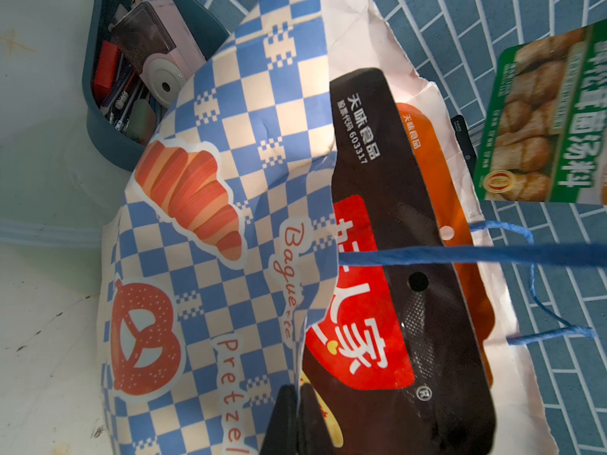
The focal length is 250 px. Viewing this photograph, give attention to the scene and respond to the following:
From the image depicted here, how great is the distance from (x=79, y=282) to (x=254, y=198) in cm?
20.4

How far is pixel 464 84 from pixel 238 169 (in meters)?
0.629

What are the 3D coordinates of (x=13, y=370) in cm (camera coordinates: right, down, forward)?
(-21.6, 9.9, 17.8)

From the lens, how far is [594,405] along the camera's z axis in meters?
0.497

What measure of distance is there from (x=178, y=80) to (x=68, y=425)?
0.312 meters

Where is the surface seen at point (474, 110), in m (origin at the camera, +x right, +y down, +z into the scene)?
(0.408, -0.261, 0.637)

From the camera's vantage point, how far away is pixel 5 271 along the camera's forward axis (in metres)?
0.191

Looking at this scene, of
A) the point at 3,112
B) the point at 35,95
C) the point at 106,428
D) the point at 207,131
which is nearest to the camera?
the point at 207,131

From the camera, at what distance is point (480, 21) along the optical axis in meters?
0.455

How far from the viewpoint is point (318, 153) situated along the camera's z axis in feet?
0.401

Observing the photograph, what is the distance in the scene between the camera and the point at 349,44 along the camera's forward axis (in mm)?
147

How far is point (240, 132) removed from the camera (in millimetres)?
126

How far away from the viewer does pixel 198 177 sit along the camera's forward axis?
5.36 inches

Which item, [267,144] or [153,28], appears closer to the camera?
[267,144]

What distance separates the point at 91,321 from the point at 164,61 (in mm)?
247

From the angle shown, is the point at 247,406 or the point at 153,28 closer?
the point at 247,406

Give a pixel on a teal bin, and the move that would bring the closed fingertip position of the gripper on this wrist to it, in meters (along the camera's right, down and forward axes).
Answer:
[106, 134], offset (-0.178, -0.136, 0.141)

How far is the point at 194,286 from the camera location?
142 millimetres
